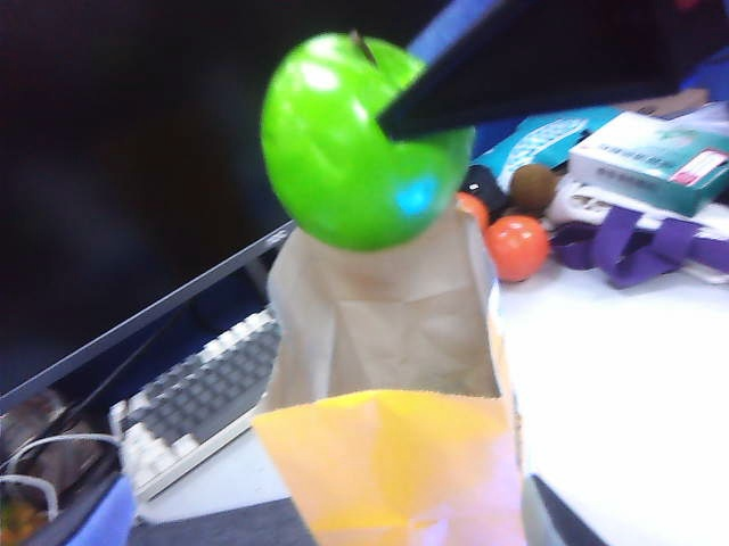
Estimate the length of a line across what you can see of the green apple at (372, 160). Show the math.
True size ≈ 7.7 cm
Edge pixels: (290, 53), (424, 228)
Apparent size = √((424 - 290)² + (228 - 53)²) = 220 px
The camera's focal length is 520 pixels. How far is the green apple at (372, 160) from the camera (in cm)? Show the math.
Depth = focal length · true size / apparent size = 520 · 7.7 / 220 = 18.2 cm
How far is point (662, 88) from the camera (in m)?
0.138
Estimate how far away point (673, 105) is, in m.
0.758
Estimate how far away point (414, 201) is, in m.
0.177
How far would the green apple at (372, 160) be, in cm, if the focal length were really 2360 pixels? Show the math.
Depth = focal length · true size / apparent size = 2360 · 7.7 / 220 = 82.6 cm
